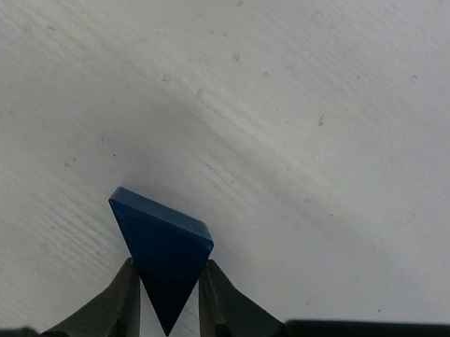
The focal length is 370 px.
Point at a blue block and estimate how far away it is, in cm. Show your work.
Position in the image: (170, 243)
Endpoints: (136, 264), (209, 234)
Size in pixels = sqrt((209 - 136)^2 + (264 - 234)^2) = 79 px
Real size ≈ 2.9 cm
Depth = focal length * real size / size in pixels = 370 * 2.9 / 79 = 13.6 cm
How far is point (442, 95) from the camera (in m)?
0.14
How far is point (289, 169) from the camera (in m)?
0.14
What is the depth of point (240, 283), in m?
0.16
